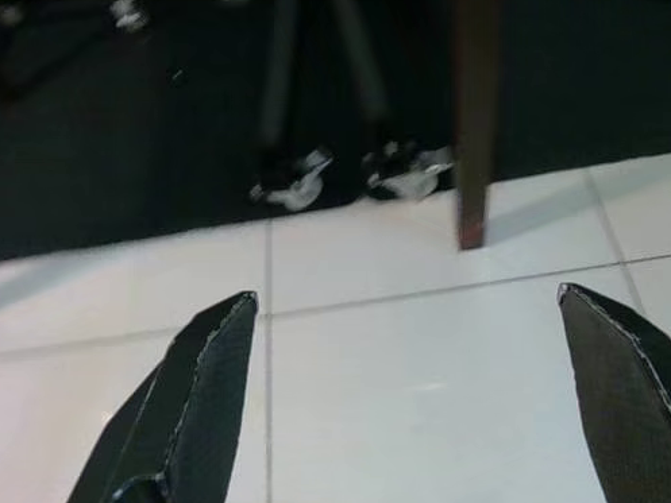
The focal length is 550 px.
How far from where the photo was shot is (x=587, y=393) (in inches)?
3.79

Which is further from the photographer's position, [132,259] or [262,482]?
[132,259]

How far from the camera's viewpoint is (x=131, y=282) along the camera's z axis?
917mm

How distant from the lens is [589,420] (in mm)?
95

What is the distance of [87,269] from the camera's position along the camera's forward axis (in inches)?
37.40

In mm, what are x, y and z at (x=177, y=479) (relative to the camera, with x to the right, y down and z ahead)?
(-21, 30, 73)

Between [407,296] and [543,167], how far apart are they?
319 mm

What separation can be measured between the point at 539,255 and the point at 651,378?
0.775 m

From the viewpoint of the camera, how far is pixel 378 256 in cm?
85.7

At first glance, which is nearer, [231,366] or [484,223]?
[231,366]

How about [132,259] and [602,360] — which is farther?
[132,259]

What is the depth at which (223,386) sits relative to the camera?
0.306 ft

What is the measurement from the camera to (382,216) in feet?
2.930

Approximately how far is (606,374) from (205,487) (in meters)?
0.067

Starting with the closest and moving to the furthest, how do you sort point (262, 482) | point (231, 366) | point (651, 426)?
point (651, 426) < point (231, 366) < point (262, 482)

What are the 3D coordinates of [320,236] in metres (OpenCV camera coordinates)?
(-0.023, -0.025, 0.896)

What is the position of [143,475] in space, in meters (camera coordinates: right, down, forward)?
(-0.023, 0.027, 0.068)

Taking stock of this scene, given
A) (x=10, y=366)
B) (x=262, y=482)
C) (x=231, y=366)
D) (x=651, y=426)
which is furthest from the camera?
(x=10, y=366)

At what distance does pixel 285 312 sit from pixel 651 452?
77.7 centimetres

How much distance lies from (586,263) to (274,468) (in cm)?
52.6

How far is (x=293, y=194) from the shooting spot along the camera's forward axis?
3.024 ft

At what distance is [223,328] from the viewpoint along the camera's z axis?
3.84 inches

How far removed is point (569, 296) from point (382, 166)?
80.5 centimetres
